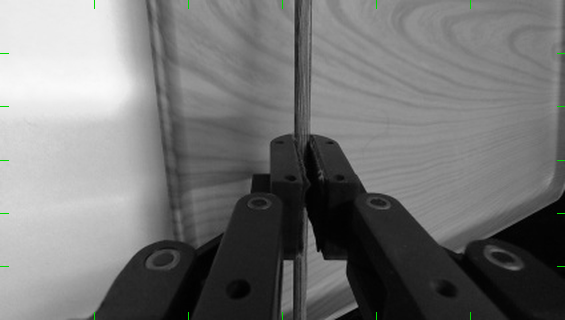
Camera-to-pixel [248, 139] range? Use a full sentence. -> From the lens, pixel [248, 139] is about 11.8 centimetres away.
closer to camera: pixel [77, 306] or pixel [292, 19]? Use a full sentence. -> Between pixel [292, 19] and pixel [77, 306], the nearer to the camera turns out to be pixel [77, 306].
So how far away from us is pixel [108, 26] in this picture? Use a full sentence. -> Relative to the camera, pixel [108, 26] sits at a depth of 9.3 centimetres.
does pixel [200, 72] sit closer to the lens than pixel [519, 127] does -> Yes
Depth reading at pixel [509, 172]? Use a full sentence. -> The distance between the lens and pixel [509, 172] is 24.8 centimetres.
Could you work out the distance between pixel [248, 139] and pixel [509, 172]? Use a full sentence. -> A string stretched from pixel [248, 139] to pixel [509, 172] would measure 24.8 centimetres.
